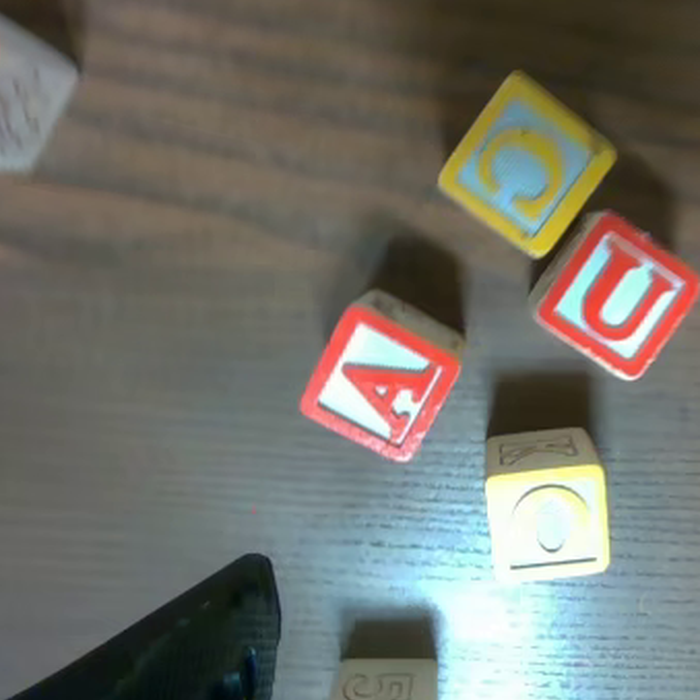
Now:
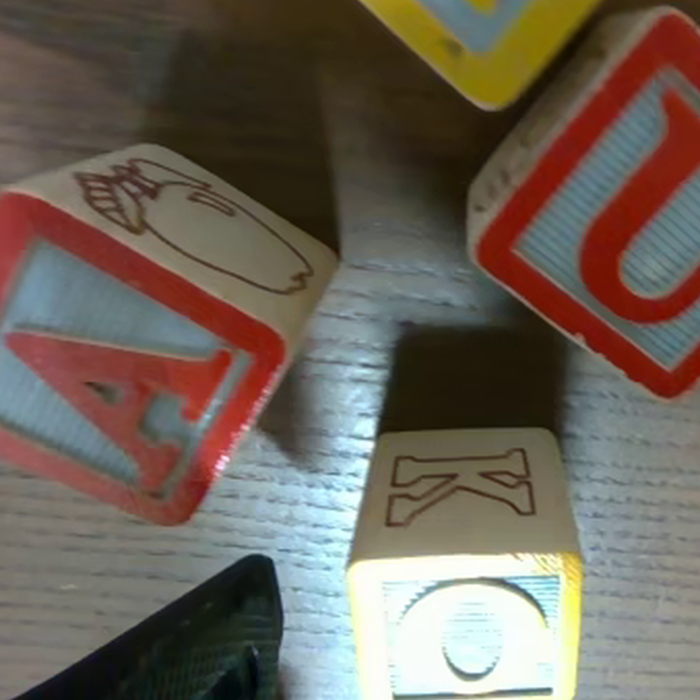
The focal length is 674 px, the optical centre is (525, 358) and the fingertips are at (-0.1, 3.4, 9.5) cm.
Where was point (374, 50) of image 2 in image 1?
[483, 236]
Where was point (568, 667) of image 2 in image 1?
[604, 543]
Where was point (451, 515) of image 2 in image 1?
[533, 459]
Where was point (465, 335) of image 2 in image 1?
[529, 376]
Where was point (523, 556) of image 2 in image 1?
[572, 470]
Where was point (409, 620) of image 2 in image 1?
[517, 513]
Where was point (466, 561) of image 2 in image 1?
[545, 474]
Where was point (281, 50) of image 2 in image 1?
[438, 241]
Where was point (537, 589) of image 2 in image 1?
[582, 491]
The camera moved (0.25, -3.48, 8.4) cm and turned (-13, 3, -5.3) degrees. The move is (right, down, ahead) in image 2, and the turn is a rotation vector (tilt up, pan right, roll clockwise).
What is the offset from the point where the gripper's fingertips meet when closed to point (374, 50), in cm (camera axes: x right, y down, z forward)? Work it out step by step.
Match in image 1: (483, 236)
Lens distortion: small
Corrected for the turn = (483, 236) rotated by (13, -3, 5.3) degrees = (463, 62)
Parallax in x = 463 - 374 = 89 px
Pixels from centre = 463 - 525 = -62 px
Depth = (focal length * move right - pixels from centre * move ahead) / parallax = (674 * 0.25 - (-62) * 8.4) / 89 = (168.5 - (-520.8)) / 89 = 689.3 / 89 = 7.7 cm
Right of the camera = (x - centre x) * depth / focal length = (374 - 525) * 7.7 / 674 = -1.7 cm
Down from the camera = (y - centre y) * depth / focal length = (50 - 358) * 7.7 / 674 = -3.5 cm
Offset = (right, down, depth) - fingertips = (-1.7, -3.5, 7.7) - (-0.1, 3.4, 9.5) = (-1.6, -6.9, -1.8) cm
Is that point where the fingertips would close? no
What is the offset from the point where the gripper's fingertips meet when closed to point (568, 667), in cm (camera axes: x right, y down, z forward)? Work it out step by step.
Match in image 1: (604, 543)
Lens distortion: small
Corrected for the turn = (604, 543) rotated by (13, -3, 5.3) degrees = (556, 390)
Parallax in y = 390 - 667 = -277 px
Pixels from centre = 390 - 358 = 32 px
Depth = (focal length * move down - pixels from centre * move ahead) / parallax = (674 * (-3.48) - 32 * 8.4) / (-277) = (-2345.52 - 268.8) / (-277) = -2614.32 / (-277) = 9.4 cm
Right of the camera = (x - centre x) * depth / focal length = (568 - 525) * 9.4 / 674 = 0.6 cm
Down from the camera = (y - centre y) * depth / focal length = (667 - 358) * 9.4 / 674 = 4.3 cm
Offset = (right, down, depth) - fingertips = (0.6, 4.3, 9.4) - (-0.1, 3.4, 9.5) = (0.7, 0.9, -0.1) cm
Is that point where the fingertips would close? yes
